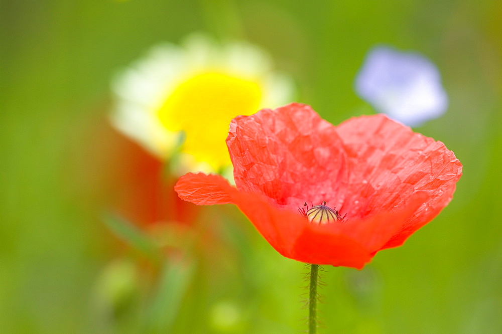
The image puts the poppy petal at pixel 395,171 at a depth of eighteen centimetres.
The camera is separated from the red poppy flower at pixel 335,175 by nineteen centimetres.
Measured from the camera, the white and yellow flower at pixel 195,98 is thirty centimetres away.
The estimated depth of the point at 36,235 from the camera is thirty-one centimetres.
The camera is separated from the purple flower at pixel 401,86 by twenty-seven centimetres.
